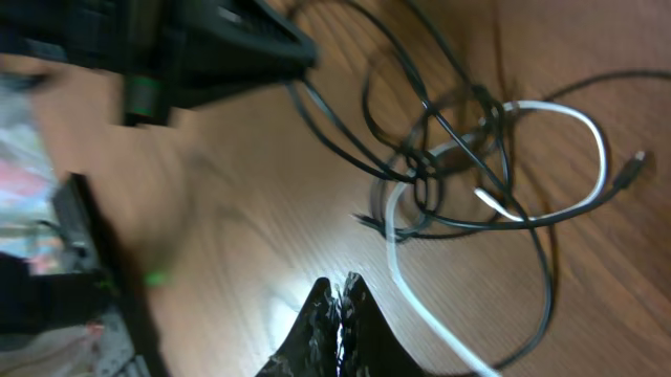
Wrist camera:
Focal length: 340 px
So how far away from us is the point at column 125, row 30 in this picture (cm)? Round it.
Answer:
Roughly 13 cm.
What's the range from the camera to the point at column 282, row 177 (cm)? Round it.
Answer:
Roughly 37 cm.
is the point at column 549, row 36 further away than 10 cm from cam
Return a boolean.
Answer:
True
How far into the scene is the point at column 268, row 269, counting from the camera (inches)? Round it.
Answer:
Roughly 14 in.
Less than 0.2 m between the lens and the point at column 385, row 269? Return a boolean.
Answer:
False
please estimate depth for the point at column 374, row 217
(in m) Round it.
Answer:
Roughly 0.32 m.
